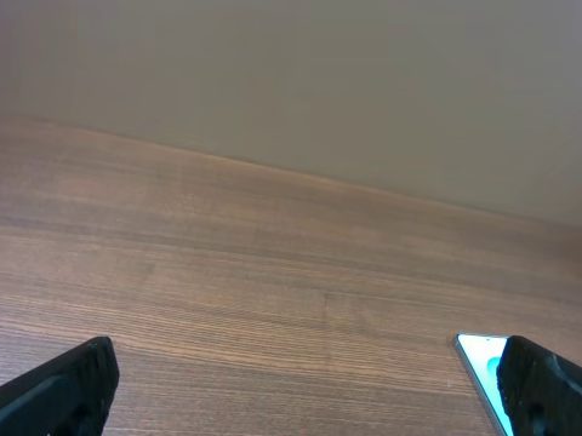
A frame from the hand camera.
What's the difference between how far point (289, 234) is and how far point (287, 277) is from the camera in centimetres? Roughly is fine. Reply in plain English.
The gap is 7 centimetres.
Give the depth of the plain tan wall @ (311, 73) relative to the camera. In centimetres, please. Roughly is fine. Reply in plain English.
Maybe 55 centimetres.
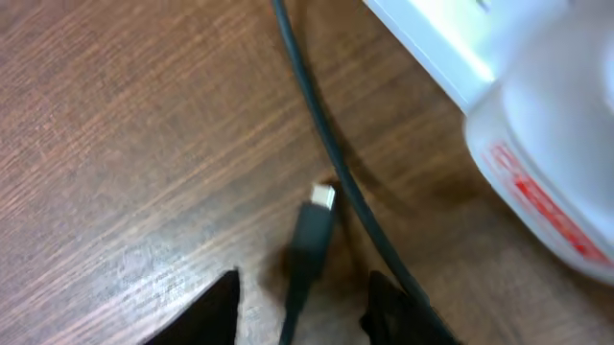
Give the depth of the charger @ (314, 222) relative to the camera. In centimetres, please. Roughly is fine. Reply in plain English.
Maybe 10 centimetres.
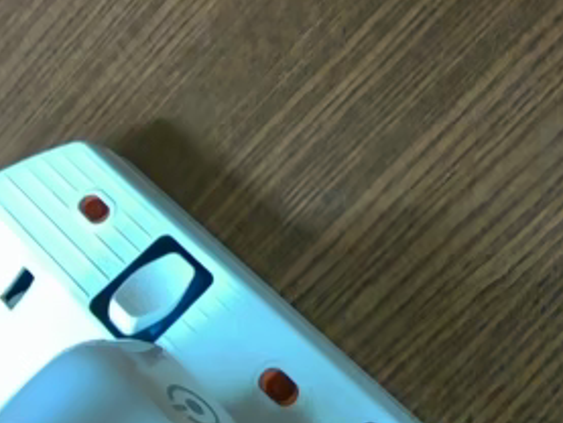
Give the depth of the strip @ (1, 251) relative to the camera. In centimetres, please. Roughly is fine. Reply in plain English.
Maybe 14 centimetres.
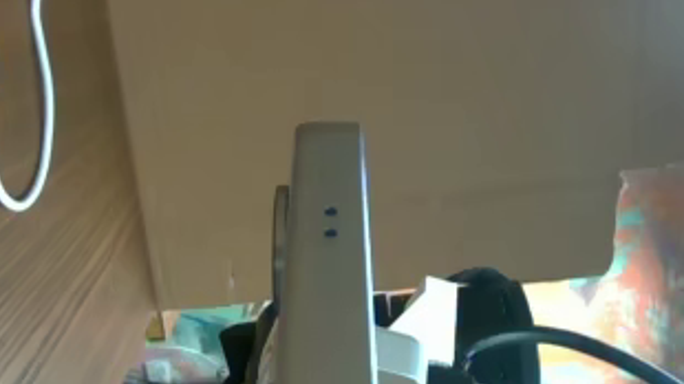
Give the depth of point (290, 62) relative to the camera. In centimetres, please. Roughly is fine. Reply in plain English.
Maybe 89 centimetres.
